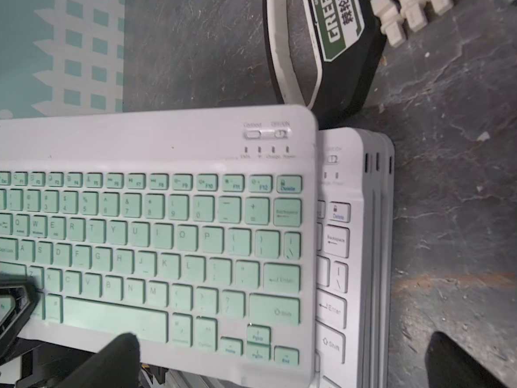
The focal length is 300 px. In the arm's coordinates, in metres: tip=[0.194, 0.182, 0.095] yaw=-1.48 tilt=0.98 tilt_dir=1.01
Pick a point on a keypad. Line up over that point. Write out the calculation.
Keypad: at (153, 254)
Where the gripper would land: (416, 304)
Error right in the picture ≈ -0.119 m
Error up in the picture ≈ 0.019 m
Picture right, in the arm's axes = (cos(yaw), sin(yaw)) = (cos(-1.48), sin(-1.48)) = (0.091, -0.996)
Picture up, in the arm's axes = (-sin(yaw), cos(yaw)) = (0.996, 0.091)
Move = error right * picture right + error up * picture up = -0.119 * (0.091, -0.996) + 0.019 * (0.996, 0.091) = (0.008, 0.120) m
New position = tip + move = (0.194, 0.182) + (0.008, 0.120) = (0.202, 0.302) m
Distance to move = sqrt(0.008^2 + 0.120^2) = 0.120 m
Lined up to begin with (within 0.02 m)? 0.120 >= 0.02, so no
